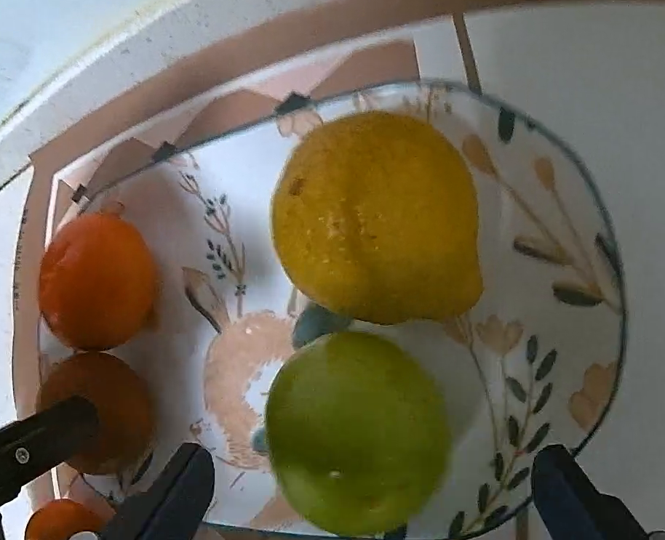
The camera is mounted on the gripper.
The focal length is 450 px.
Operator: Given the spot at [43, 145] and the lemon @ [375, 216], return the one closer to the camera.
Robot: the lemon @ [375, 216]
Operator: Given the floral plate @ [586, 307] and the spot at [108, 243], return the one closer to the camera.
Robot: the floral plate @ [586, 307]
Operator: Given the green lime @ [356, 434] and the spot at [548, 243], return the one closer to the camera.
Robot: the green lime @ [356, 434]
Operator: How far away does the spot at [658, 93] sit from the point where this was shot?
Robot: 13.9 centimeters
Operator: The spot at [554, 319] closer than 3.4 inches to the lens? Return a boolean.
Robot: false
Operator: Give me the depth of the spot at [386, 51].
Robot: 19.1 centimeters
